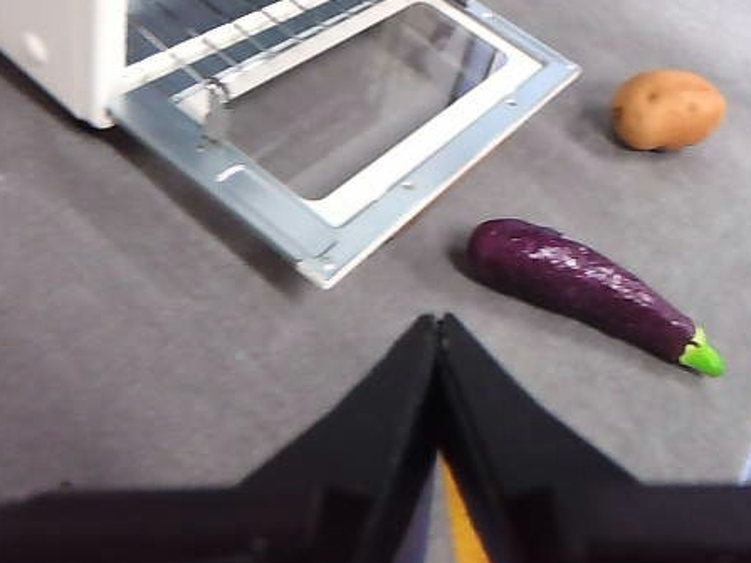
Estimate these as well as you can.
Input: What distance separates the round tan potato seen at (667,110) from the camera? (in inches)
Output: approx. 22.5 in
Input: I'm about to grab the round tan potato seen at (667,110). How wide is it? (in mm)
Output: approx. 62 mm
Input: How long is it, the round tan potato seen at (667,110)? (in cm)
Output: approx. 8.9 cm
